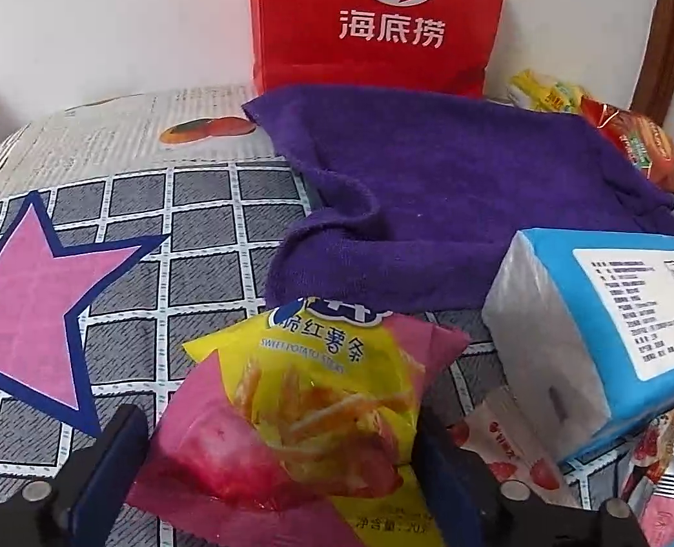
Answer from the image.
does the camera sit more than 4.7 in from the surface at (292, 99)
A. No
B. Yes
B.
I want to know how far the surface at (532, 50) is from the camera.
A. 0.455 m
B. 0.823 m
A.
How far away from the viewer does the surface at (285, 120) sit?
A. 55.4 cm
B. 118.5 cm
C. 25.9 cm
C.
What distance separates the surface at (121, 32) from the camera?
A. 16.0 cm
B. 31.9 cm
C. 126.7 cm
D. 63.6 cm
B.
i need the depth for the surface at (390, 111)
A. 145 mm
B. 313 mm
B.
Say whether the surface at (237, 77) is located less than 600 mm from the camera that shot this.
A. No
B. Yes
B.
